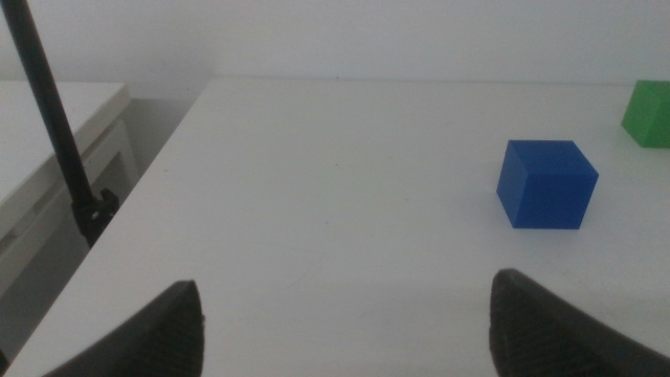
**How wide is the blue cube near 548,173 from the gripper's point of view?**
roughly 7.1cm

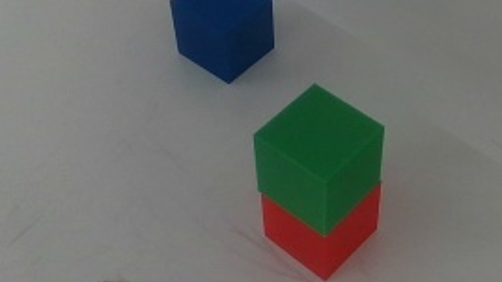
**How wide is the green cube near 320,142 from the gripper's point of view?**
roughly 7.0cm

